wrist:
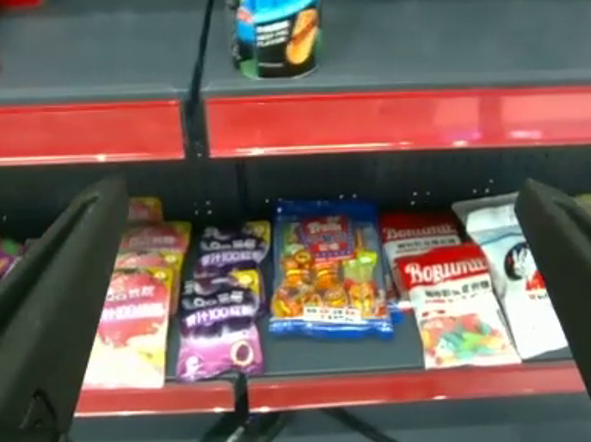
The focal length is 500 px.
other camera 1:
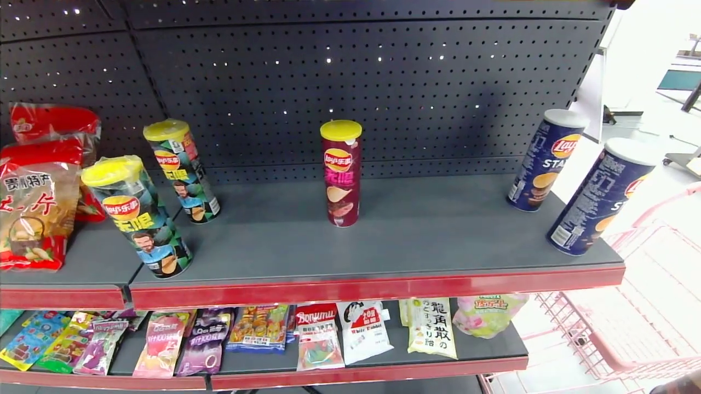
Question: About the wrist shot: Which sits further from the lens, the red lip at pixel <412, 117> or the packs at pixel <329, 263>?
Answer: The more distant is the packs.

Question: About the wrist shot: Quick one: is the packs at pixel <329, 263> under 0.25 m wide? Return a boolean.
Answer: True

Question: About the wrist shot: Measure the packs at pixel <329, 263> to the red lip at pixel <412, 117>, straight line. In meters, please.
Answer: About 0.393 m.

